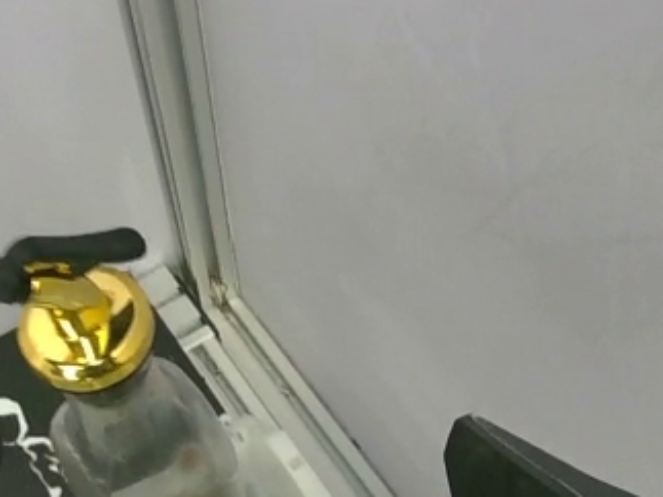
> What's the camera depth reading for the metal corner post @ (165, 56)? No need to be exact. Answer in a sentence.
The estimated depth of the metal corner post @ (165, 56) from the camera is 0.41 metres.
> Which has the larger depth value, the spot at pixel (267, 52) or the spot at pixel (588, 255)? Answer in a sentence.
Seen from the camera, of the spot at pixel (267, 52) and the spot at pixel (588, 255) the further one is the spot at pixel (267, 52).
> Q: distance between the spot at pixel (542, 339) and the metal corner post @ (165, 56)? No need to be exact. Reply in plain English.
Straight-line distance, the spot at pixel (542, 339) to the metal corner post @ (165, 56): 0.24 metres.
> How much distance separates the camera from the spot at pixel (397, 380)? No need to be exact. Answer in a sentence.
The spot at pixel (397, 380) has a depth from the camera of 0.40 metres.
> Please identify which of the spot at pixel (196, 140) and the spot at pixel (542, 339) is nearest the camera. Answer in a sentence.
Comparing the spot at pixel (196, 140) with the spot at pixel (542, 339), the nearer to the camera is the spot at pixel (542, 339).
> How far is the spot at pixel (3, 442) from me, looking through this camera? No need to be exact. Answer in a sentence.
The spot at pixel (3, 442) sits 0.46 metres from the camera.
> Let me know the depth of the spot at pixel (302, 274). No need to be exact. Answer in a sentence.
The depth of the spot at pixel (302, 274) is 0.44 metres.
